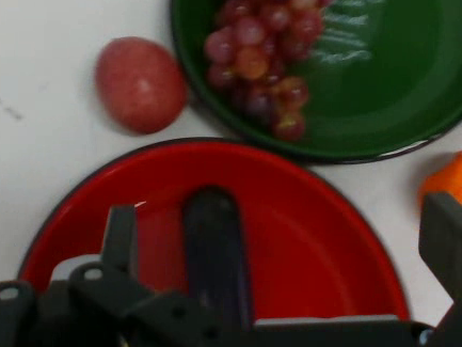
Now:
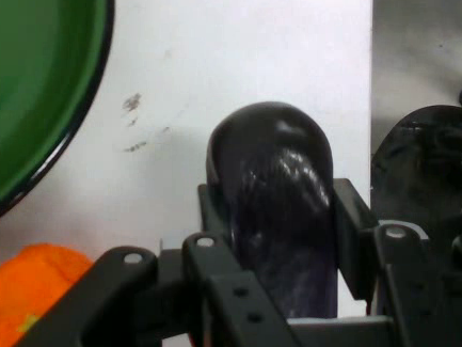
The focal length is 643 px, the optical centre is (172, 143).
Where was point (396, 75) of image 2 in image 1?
out of view
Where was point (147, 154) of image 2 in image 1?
out of view
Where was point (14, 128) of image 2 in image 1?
[437, 81]
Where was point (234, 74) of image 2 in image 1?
out of view
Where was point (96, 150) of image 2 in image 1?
out of view
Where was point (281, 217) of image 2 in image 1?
out of view
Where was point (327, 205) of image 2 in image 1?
out of view
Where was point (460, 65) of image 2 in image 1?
out of view
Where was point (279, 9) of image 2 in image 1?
out of view
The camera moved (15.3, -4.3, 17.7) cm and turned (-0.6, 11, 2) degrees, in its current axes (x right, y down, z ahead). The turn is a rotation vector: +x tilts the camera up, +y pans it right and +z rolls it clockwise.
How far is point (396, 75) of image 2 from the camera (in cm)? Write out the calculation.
Match in image 1: out of view, so can't triangulate
Depth by eye ≈ 116.4 cm
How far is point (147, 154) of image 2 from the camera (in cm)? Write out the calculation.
Match in image 1: out of view, so can't triangulate
Depth by eye ≈ 27.6 cm
